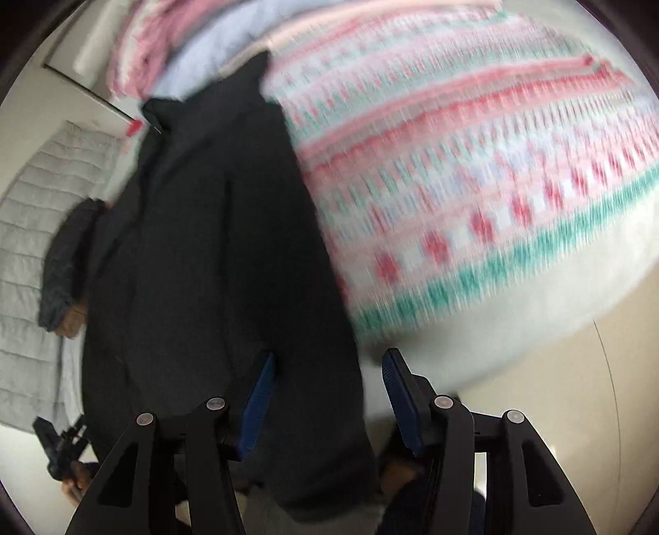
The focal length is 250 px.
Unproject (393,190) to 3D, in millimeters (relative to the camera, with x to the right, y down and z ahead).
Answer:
(38, -59, 146)

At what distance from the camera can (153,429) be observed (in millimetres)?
57

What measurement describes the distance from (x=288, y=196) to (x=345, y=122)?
8.3cm

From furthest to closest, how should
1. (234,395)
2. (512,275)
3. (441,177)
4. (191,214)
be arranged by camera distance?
(191,214) → (441,177) → (512,275) → (234,395)

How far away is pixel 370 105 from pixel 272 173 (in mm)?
103

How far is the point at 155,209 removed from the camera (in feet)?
0.967

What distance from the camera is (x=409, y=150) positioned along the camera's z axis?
147mm

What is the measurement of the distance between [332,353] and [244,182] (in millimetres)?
166

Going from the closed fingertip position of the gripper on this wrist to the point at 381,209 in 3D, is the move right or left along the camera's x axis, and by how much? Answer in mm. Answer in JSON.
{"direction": "right", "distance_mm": 28}

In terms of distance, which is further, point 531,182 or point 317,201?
point 317,201

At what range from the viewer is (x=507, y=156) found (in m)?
0.115

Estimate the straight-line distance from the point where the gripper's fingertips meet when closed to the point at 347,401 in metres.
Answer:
0.028

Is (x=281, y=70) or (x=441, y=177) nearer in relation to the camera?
(x=441, y=177)

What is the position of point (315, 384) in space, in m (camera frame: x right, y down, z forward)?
(-0.010, 0.056, 0.137)

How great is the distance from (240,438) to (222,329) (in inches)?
4.75

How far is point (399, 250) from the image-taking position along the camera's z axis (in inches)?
5.28

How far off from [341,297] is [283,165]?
12.5 cm

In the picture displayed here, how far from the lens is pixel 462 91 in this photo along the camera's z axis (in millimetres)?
139

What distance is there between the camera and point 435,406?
7.4 centimetres

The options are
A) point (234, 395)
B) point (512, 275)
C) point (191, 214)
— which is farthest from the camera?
point (191, 214)

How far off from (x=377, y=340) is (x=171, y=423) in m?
0.103

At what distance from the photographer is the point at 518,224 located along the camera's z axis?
0.107 meters

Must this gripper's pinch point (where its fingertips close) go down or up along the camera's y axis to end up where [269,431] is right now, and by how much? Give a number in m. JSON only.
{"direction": "down", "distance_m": 0.056}

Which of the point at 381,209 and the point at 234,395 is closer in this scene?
the point at 234,395

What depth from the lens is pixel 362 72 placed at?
19.9 centimetres

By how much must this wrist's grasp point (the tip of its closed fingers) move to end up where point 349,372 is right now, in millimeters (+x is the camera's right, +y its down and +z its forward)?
(8, 10, 4)

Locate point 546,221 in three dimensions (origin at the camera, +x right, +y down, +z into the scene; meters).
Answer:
(0.117, -0.035, 0.099)
